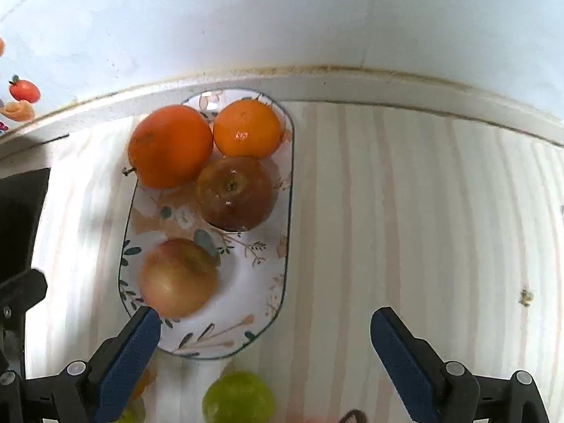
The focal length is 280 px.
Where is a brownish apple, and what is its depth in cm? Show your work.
Position in the image: (234, 189)
Endpoints: (197, 200), (272, 187)
Span in pixels = √((272 − 197)² + (200 − 187)²) = 76 px
True span ≈ 6.2 cm
Distance = focal length × true span ÷ span in pixels = 280 × 6.2 ÷ 76 = 22.8 cm
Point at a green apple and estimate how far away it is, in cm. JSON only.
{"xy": [237, 406], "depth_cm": 18.2}
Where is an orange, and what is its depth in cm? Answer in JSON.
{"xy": [171, 144], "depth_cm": 21.9}
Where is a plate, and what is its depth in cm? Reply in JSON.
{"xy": [244, 305], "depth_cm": 23.8}
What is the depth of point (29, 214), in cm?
31.3
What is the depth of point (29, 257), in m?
0.296
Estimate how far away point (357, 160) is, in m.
0.272
